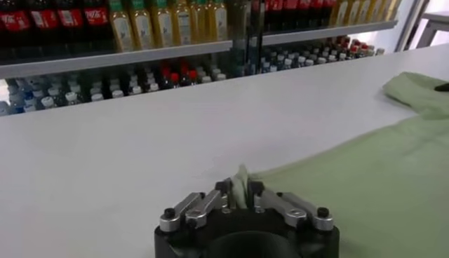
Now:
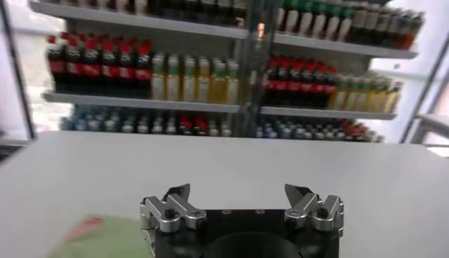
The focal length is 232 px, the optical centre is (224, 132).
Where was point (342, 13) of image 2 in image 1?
out of view
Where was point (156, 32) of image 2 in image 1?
out of view
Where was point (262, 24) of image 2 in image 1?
out of view
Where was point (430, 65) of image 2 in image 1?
out of view
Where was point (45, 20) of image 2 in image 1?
out of view
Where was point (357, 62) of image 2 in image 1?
out of view
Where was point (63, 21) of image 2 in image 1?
out of view
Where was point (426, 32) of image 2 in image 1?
out of view
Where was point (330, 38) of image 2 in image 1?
out of view
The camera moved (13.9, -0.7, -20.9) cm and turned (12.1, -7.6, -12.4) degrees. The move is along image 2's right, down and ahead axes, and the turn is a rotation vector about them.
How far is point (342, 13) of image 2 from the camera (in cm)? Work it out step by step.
In image 1: out of view, so can't triangulate
Estimated depth ≈ 115.6 cm
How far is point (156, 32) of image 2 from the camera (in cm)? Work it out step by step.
In image 1: out of view, so can't triangulate
Estimated depth ≈ 127.8 cm
